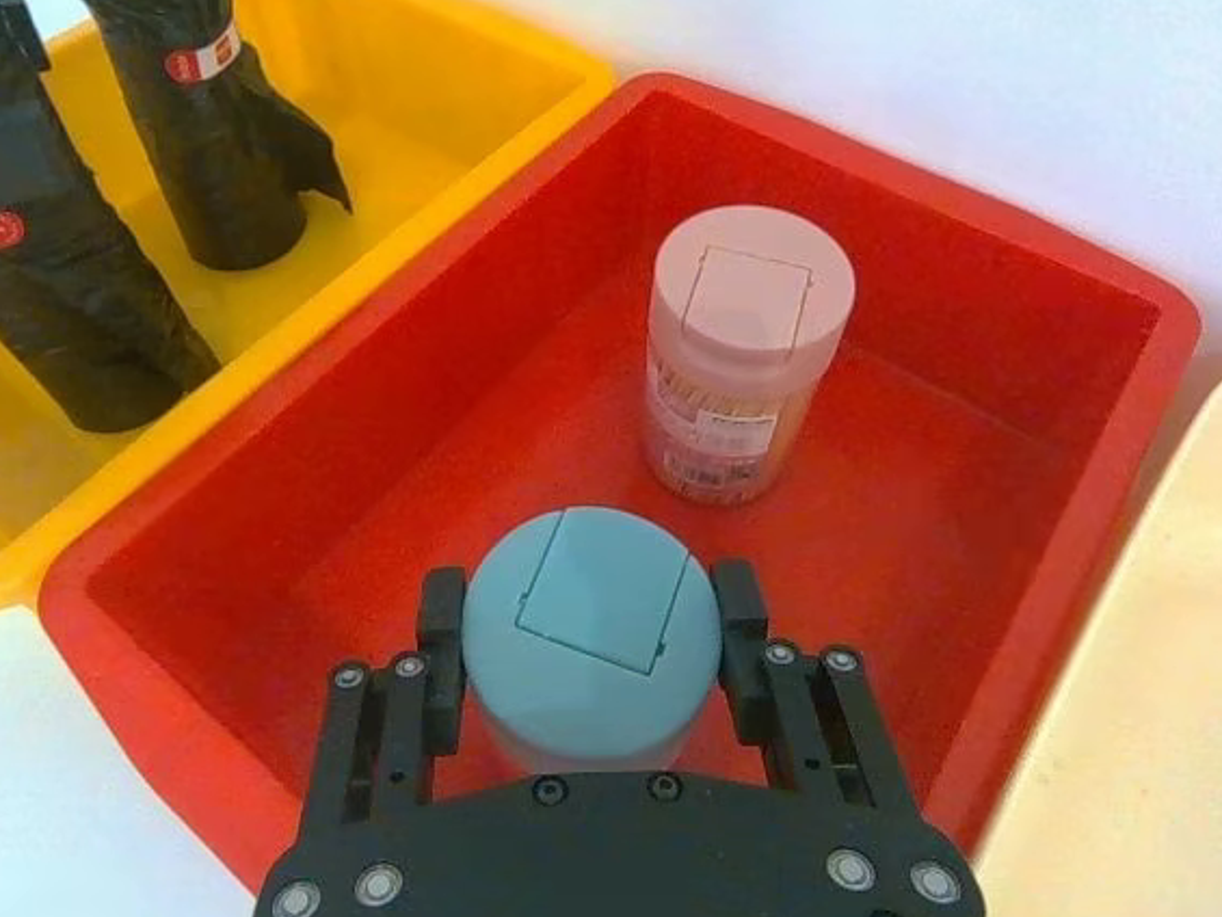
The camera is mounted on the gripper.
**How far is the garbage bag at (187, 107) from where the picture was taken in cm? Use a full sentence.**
As far as I can tell, the garbage bag at (187, 107) is 26.4 cm from the camera.

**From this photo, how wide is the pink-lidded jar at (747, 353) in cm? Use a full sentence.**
The real-world width of the pink-lidded jar at (747, 353) is close to 4.6 cm.

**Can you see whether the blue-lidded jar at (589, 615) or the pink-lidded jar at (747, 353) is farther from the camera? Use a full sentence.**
Of the blue-lidded jar at (589, 615) and the pink-lidded jar at (747, 353), the one with the larger depth is the pink-lidded jar.

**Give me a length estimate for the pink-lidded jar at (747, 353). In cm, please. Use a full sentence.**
Taking its longest dimension, the pink-lidded jar at (747, 353) measures about 8.5 cm.

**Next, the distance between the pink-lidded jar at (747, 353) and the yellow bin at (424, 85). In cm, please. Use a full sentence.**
Going straight from the pink-lidded jar at (747, 353) to the yellow bin at (424, 85) covers 20.4 cm.

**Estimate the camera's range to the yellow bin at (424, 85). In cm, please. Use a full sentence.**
In camera coordinates, the yellow bin at (424, 85) has a depth of 33.7 cm.

